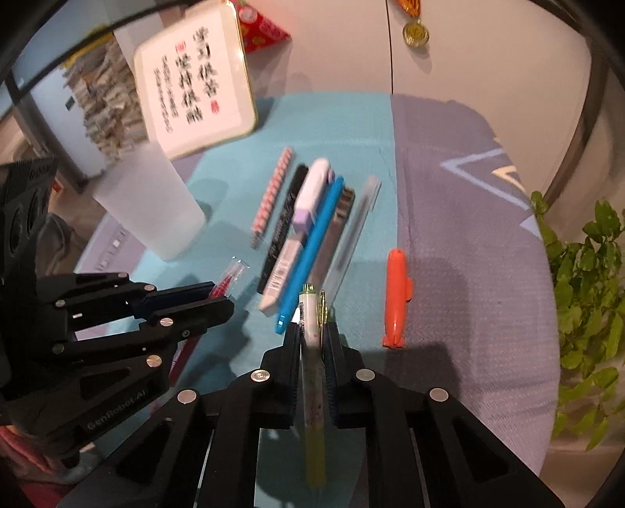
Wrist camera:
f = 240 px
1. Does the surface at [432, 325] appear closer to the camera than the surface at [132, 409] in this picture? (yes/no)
no
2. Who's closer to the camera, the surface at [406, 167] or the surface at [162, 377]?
It's the surface at [162, 377].
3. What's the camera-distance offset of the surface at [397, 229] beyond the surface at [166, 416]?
Around 5.1 inches, I think.
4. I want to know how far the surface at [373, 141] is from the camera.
Maybe 9.7 inches.
